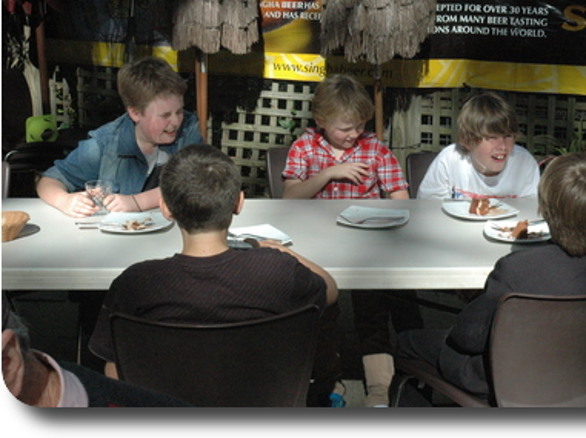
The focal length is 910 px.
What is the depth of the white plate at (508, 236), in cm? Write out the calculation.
Endpoints: (483, 232), (549, 232)
True span ≈ 22.4 cm
Span in pixels = 549 − 483 = 66 px
Depth = focal length × true span / span in pixels = 910 × 22.4 / 66 = 308.8 cm
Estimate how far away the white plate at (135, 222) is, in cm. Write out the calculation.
Endpoints: (98, 228), (173, 222)
True span ≈ 26.0 cm
Span in pixels = √((173 − 98)² + (228 − 222)²) = 75 px
Depth = focal length × true span / span in pixels = 910 × 26.0 / 75 = 315.5 cm
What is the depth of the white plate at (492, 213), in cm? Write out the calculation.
Endpoints: (443, 211), (516, 209)
True span ≈ 26.8 cm
Span in pixels = √((516 − 443)² + (211 − 209)²) = 73 px
Depth = focal length × true span / span in pixels = 910 × 26.8 / 73 = 334.1 cm
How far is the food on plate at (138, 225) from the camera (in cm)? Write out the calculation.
Endpoints: (124, 226), (153, 223)
True span ≈ 10.1 cm
Span in pixels = √((153 − 124)² + (226 − 223)²) = 29 px
Depth = focal length × true span / span in pixels = 910 × 10.1 / 29 = 316.9 cm
